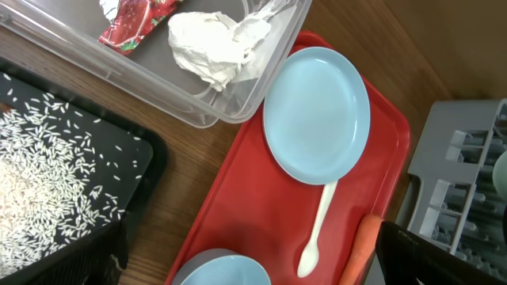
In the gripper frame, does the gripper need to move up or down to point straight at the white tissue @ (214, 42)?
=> up
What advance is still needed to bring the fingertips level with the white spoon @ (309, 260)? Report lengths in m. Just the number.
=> 0.185
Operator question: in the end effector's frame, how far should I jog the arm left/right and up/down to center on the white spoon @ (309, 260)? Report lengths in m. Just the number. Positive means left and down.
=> -0.080, +0.240
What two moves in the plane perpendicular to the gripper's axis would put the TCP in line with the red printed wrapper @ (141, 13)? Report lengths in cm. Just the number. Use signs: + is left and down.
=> +10.8, -7.7
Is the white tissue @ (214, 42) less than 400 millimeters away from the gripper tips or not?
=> Yes.
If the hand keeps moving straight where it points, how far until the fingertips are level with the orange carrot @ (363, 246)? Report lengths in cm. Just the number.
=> 21.5
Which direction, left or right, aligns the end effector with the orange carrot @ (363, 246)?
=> right
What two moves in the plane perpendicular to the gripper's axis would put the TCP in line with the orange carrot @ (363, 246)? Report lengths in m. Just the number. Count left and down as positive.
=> -0.169, +0.246
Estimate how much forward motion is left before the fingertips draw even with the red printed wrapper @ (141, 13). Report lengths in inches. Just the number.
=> 8.1
